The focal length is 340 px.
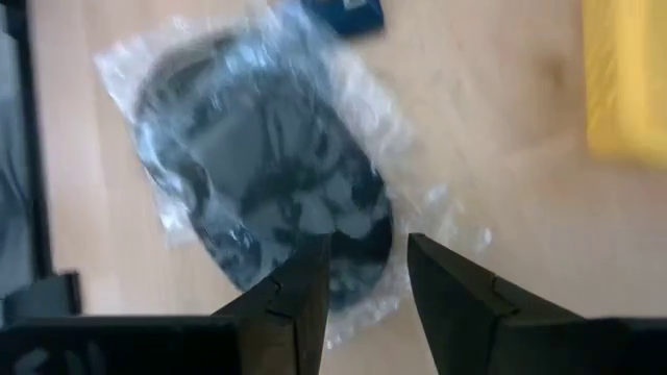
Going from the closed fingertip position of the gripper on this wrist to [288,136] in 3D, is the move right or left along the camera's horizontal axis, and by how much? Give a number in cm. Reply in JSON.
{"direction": "left", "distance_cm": 2.9}

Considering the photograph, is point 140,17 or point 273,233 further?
point 140,17

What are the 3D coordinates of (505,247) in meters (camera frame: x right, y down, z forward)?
(0.059, 0.020, 0.115)

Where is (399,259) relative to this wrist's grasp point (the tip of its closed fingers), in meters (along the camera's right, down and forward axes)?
(0.014, 0.008, 0.016)

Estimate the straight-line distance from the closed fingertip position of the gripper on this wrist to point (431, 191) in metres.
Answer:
0.035

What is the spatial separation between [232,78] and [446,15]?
0.090 meters

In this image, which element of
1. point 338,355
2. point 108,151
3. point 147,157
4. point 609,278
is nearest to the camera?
point 609,278

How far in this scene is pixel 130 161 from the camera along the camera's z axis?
0.178 m

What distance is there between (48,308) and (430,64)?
0.222m

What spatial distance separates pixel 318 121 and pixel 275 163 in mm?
23

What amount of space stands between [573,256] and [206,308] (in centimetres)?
14.6

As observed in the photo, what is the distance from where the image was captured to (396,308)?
12.5 centimetres

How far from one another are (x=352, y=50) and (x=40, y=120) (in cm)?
20.2

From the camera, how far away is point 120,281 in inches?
6.74

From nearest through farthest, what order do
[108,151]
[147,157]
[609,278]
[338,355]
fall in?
[609,278]
[338,355]
[147,157]
[108,151]

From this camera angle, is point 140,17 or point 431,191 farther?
point 140,17

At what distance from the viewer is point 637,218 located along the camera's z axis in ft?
0.341

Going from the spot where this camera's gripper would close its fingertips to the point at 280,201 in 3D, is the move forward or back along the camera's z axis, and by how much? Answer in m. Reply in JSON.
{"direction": "forward", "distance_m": 0.020}

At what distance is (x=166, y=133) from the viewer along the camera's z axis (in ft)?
0.484

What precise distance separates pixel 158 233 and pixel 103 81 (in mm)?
99

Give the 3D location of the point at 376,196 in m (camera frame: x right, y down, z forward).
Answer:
(0.015, 0.003, 0.124)

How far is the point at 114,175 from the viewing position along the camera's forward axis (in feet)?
0.594

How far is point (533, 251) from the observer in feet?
0.369

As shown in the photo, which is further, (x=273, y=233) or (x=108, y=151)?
(x=108, y=151)

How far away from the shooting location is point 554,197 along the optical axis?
112 millimetres

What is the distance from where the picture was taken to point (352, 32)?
5.40 inches

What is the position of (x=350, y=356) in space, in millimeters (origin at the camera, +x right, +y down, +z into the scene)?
(6, 64, 129)
